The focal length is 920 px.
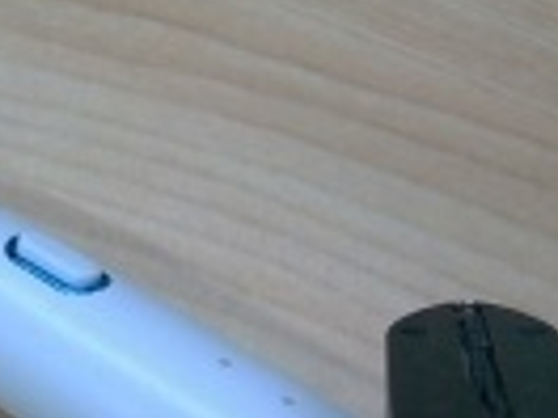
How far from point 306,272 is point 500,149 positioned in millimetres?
40

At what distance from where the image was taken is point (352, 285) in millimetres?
147

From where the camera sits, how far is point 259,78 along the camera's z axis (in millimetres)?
172

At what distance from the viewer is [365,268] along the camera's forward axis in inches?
5.87

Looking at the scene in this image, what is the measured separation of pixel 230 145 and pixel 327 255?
0.028 metres

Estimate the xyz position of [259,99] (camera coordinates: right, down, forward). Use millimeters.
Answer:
(-3, -19, 170)

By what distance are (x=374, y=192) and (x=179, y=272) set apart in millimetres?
35

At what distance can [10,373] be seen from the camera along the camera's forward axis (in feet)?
0.424

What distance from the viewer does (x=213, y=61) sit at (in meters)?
0.176

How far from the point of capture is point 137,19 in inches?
7.21

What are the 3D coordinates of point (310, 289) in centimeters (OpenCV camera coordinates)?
(0.5, 1.3, 14.8)

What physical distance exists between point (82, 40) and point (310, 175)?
54 millimetres

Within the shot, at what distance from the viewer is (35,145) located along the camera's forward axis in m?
0.170

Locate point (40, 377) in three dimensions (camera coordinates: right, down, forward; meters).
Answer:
(-0.032, 0.023, 0.126)

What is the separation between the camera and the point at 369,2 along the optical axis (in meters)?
0.180

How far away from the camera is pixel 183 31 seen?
18.0cm

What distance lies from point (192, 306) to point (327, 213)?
0.090 feet

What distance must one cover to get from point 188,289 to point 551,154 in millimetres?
66
